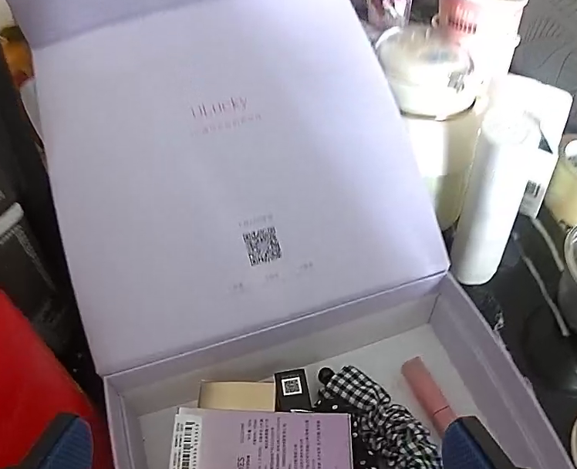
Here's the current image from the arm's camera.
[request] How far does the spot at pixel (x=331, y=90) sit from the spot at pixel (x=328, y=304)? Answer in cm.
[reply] 13.5 cm
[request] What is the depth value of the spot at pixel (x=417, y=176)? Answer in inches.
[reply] 11.6 in
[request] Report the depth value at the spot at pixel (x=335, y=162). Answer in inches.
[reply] 11.3 in
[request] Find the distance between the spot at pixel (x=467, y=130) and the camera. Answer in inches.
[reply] 12.3 in
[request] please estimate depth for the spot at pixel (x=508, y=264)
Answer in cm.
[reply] 36.8 cm
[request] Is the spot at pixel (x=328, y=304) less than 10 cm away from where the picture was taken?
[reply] No
